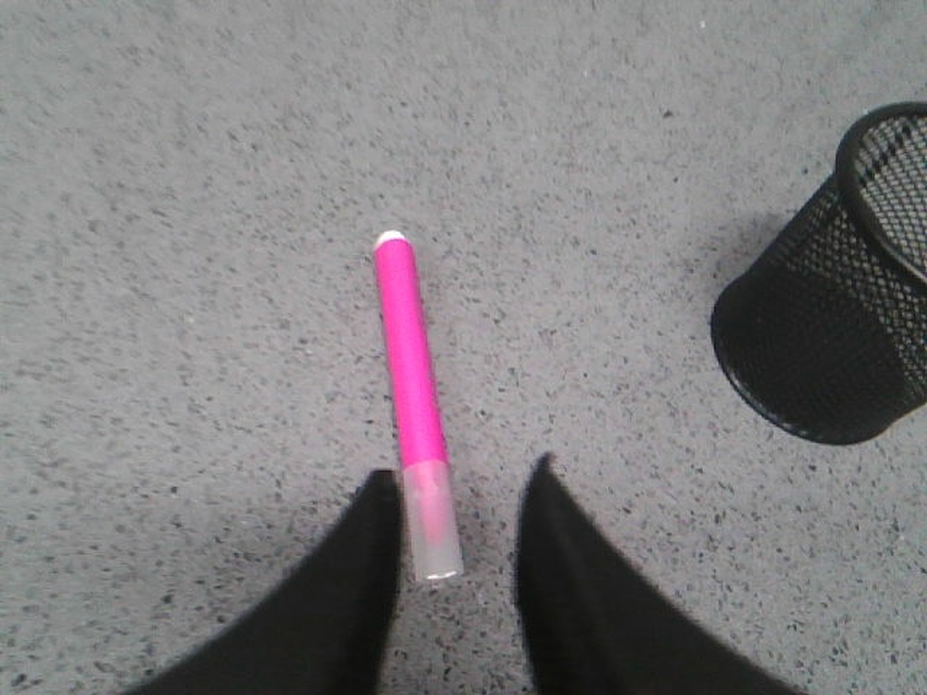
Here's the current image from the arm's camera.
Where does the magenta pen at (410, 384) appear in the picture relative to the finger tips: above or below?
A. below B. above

B.

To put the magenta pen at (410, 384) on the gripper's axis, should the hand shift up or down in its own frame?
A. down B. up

A.

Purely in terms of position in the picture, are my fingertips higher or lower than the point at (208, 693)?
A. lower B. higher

B.

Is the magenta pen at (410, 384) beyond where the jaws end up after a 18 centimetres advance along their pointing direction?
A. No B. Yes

A.

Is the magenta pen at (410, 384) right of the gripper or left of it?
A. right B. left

B.

